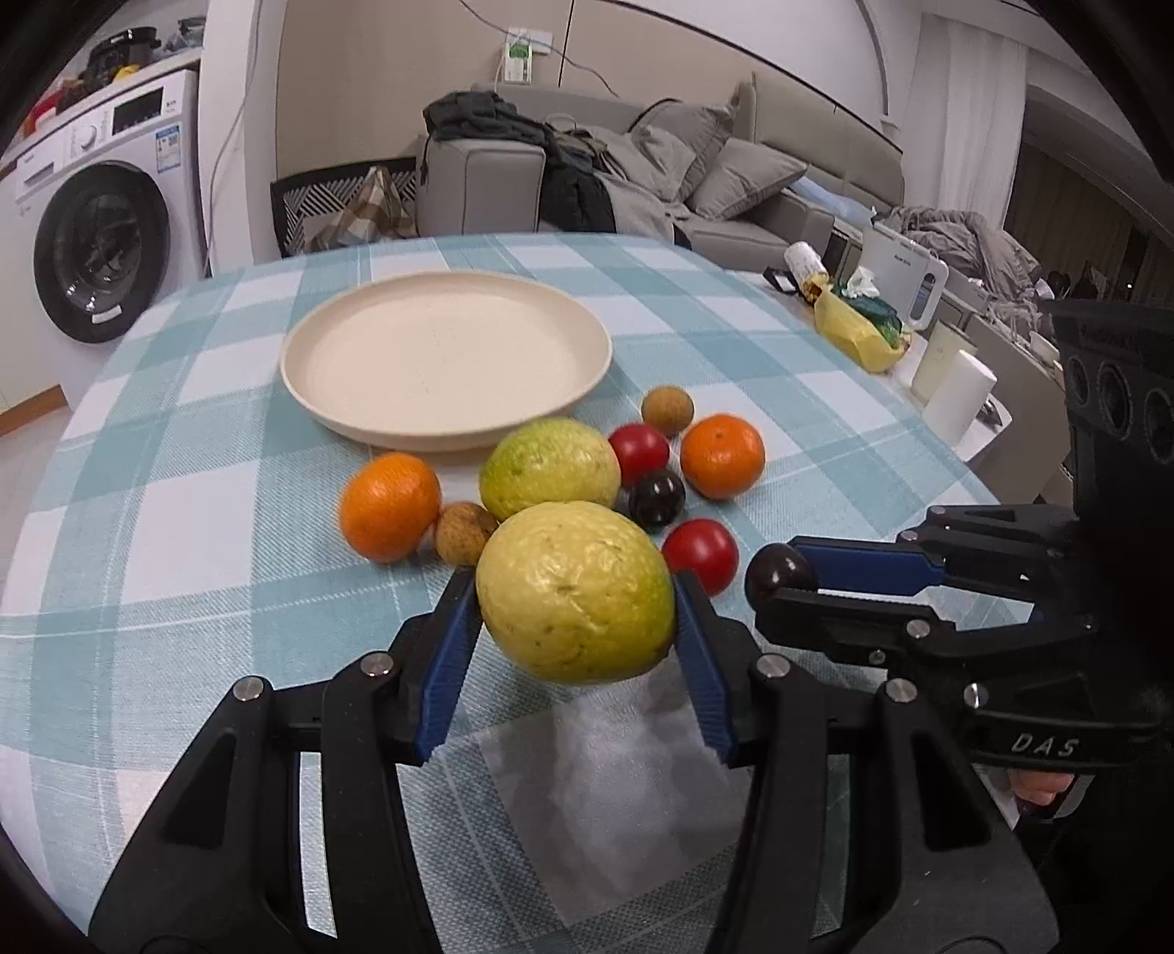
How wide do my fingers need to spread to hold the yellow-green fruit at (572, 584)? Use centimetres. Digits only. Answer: 4.9
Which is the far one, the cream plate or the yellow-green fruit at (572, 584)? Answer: cream plate
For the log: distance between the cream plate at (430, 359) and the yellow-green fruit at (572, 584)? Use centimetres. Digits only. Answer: 21.0
